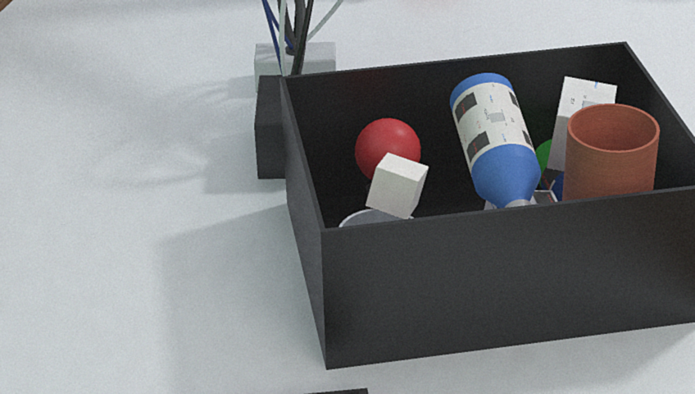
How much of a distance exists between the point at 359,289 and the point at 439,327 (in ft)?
0.329

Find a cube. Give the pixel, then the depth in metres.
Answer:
[397,185], 1.387 metres

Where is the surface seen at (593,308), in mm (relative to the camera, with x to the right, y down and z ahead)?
(249, 112, 1395)

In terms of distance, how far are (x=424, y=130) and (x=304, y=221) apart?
234 mm

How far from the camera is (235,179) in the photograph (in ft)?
5.477

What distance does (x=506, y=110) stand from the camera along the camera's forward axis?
4.721 ft

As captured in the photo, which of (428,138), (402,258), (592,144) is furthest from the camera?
(428,138)

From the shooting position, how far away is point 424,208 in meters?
1.605

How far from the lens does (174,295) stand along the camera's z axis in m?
1.486

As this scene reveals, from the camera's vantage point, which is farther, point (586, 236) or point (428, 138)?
point (428, 138)

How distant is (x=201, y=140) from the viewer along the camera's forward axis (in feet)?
5.721

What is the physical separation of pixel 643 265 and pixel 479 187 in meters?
0.181

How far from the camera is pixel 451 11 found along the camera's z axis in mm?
2025

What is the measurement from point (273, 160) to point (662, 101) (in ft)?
1.524

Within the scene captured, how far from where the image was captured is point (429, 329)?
1374 mm

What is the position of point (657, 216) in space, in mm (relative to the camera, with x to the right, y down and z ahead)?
(302, 19, 1342)

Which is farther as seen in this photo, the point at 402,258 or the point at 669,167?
the point at 669,167

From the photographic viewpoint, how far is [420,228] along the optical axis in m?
1.302
